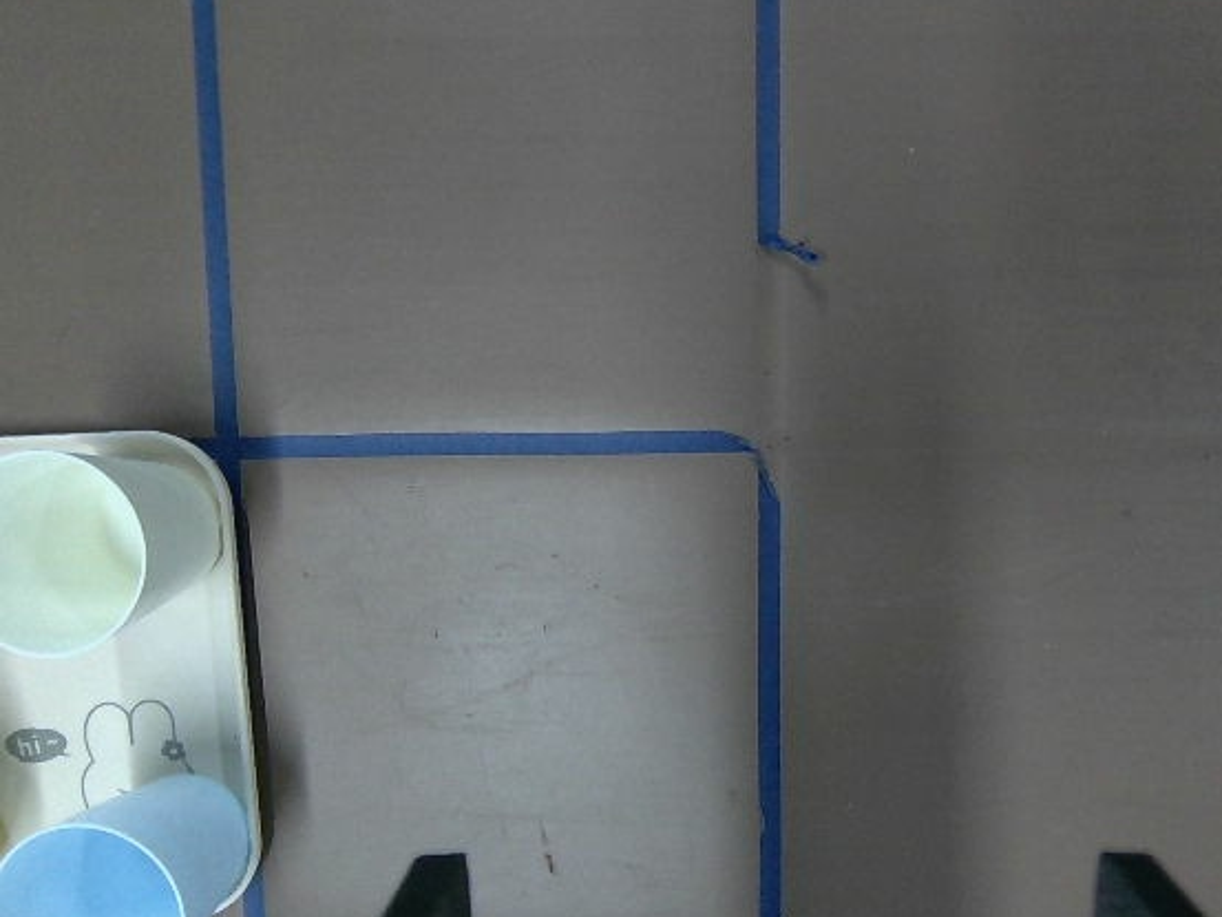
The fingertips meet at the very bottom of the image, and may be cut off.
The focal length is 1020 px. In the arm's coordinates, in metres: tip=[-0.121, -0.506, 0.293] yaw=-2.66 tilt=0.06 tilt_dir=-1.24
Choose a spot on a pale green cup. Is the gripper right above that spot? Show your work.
Pale green cup: pixel (67, 553)
Going straight down, the gripper lands at: (741, 594)
Offset right in the image ≈ -0.301 m
Offset up in the image ≈ 0.026 m
Image right, in the arm's axes = (cos(yaw), sin(yaw)) = (cos(-2.66), sin(-2.66)) = (-0.886, -0.463)
Image up, in the arm's axes = (-sin(yaw), cos(yaw)) = (0.463, -0.886)
Move = offset right · image right + offset up · image up = -0.301 · (-0.886, -0.463) + 0.026 · (0.463, -0.886) = (0.279, 0.116) m
Goal = tip + move = (-0.121, -0.506) + (0.279, 0.116) = (0.158, -0.390) m
Distance to move = √(0.279² + 0.116²) = 0.302 m
Lined up (within 0.02 m)? 0.302 ≥ 0.02, so no
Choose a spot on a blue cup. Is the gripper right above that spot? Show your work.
Blue cup: pixel (100, 913)
Going straight down, the gripper lands at: (741, 594)
Offset right in the image ≈ -0.279 m
Offset up in the image ≈ -0.128 m
Image right, in the arm's axes = (cos(yaw), sin(yaw)) = (cos(-2.66), sin(-2.66)) = (-0.886, -0.463)
Image up, in the arm's axes = (-sin(yaw), cos(yaw)) = (0.463, -0.886)
Move = offset right · image right + offset up · image up = -0.279 · (-0.886, -0.463) + (-0.128) · (0.463, -0.886) = (0.188, 0.243) m
Goal = tip + move = (-0.121, -0.506) + (0.188, 0.243) = (0.067, -0.263) m
Distance to move = √(0.188² + 0.243²) = 0.307 m
Lined up (within 0.02 m)? 0.307 ≥ 0.02, so no
